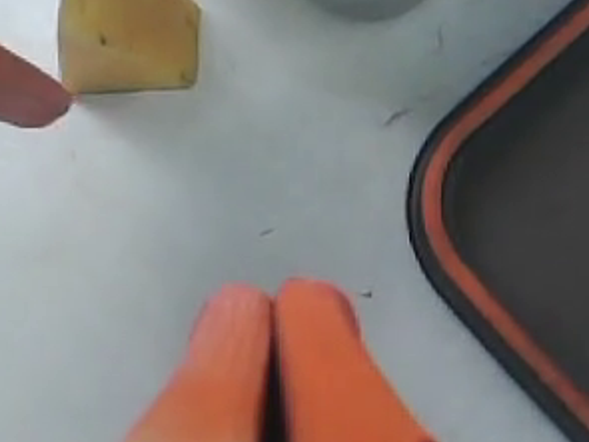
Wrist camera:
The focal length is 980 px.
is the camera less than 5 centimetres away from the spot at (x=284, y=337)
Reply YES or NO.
NO.
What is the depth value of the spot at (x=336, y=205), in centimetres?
33.0
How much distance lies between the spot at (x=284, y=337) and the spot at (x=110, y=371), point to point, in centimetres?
24.2
